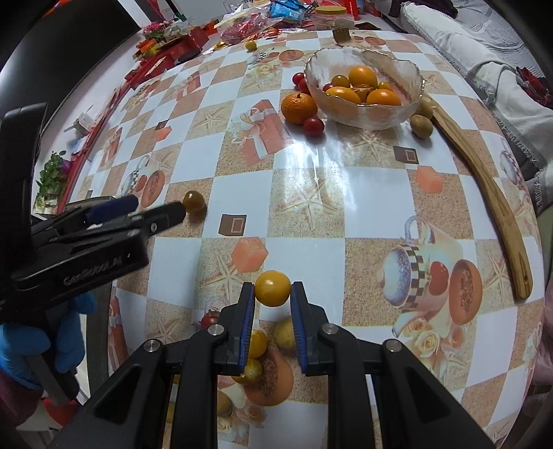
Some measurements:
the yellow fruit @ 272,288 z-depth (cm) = 11.1
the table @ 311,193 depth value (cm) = 17.4
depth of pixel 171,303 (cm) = 18.0
